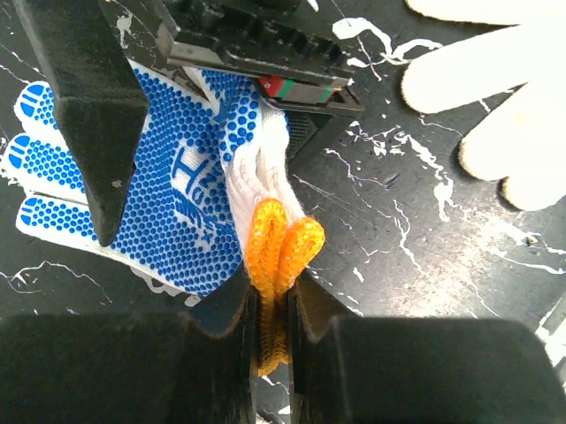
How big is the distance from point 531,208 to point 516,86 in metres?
0.065

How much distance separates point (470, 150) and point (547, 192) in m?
0.042

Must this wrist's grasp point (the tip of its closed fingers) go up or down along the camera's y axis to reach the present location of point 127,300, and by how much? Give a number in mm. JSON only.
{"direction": "down", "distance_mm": 32}

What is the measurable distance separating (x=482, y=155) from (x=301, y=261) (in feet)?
0.424

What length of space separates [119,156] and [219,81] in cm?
6.4

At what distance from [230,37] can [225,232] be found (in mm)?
89

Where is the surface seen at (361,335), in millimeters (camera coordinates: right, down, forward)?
(8, 11, 32)

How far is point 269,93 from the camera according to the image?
11.7 cm

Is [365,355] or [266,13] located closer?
[365,355]

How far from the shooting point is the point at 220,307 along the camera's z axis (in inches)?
3.33

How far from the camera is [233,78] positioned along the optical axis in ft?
0.443

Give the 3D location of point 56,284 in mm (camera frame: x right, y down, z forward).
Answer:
(-134, 42, 209)

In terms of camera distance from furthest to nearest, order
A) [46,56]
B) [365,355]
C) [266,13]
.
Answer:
[266,13], [46,56], [365,355]

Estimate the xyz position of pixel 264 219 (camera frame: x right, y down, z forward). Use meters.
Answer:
(-0.003, 0.001, 0.097)

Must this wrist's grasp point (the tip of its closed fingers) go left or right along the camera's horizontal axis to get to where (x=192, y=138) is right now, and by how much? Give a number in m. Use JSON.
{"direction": "left", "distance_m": 0.039}

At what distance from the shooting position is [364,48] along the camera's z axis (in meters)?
0.191

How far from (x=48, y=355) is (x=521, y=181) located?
0.671ft

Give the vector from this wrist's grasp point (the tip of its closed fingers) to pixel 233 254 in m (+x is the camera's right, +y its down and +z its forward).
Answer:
(-0.020, 0.000, 0.014)

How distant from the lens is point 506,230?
0.180 meters

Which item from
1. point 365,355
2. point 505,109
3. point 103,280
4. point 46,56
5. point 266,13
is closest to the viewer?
point 365,355

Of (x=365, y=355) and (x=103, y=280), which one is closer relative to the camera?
(x=365, y=355)

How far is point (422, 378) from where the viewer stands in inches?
1.18

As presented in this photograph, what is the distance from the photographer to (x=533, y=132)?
0.167 meters

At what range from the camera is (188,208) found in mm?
172

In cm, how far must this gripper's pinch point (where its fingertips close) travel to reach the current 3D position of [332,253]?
5.2

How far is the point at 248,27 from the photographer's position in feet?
0.335

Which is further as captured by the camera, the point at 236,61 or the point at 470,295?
the point at 470,295
